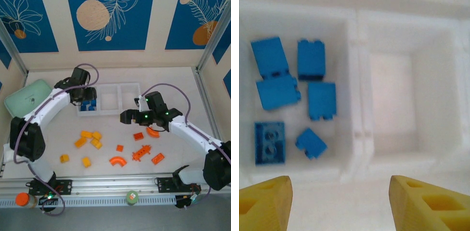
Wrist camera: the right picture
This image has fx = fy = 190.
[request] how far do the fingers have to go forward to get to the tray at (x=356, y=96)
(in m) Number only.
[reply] 0.097
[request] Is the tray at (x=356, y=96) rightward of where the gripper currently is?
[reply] Yes
